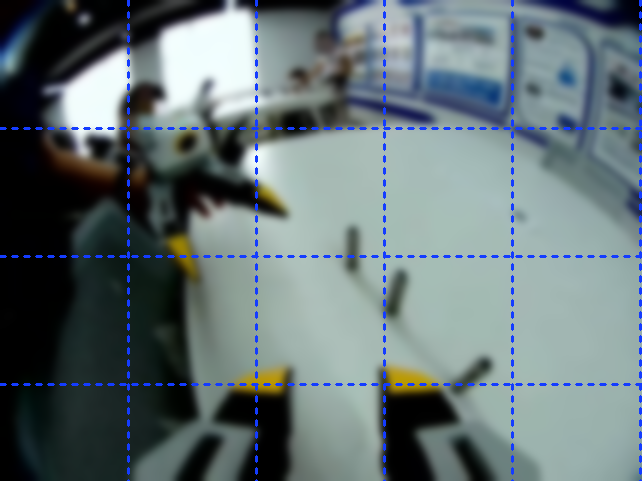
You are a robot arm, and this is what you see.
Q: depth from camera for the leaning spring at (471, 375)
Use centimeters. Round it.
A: 14
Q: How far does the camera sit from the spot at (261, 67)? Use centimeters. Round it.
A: 348
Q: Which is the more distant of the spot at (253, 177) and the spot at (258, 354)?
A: spot at (253, 177)
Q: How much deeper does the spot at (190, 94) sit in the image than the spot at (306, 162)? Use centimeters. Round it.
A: 264
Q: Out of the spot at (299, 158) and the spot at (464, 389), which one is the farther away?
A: spot at (299, 158)
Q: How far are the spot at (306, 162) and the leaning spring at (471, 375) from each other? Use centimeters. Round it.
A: 56
